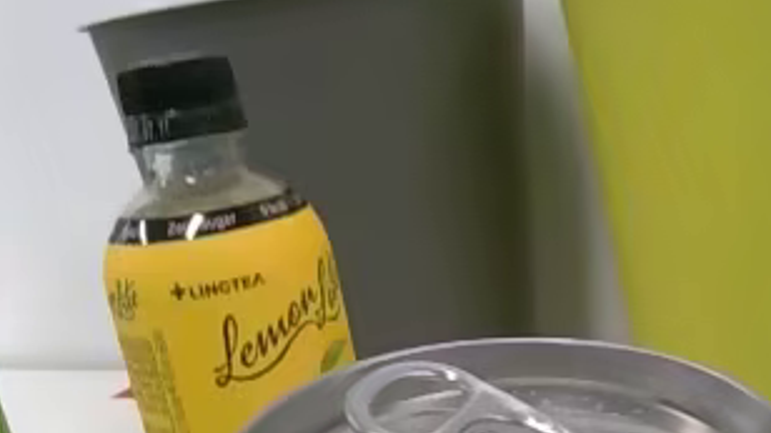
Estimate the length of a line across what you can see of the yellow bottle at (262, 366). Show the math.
Physical size ~ 6.0 cm
Edges: (138, 401), (348, 343)
Apparent size = sqrt((348 - 138)**2 + (401 - 343)**2) = 218 px
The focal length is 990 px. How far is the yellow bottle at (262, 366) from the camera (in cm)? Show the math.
Depth = focal length * physical size / apparent size = 990 * 6.0 / 218 = 27.2 cm
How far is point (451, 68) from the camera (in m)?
0.398
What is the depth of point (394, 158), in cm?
39.6
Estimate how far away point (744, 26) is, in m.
0.303
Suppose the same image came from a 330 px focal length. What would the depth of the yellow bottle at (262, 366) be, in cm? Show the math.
Depth = focal length * physical size / apparent size = 330 * 6.0 / 218 = 9.1 cm
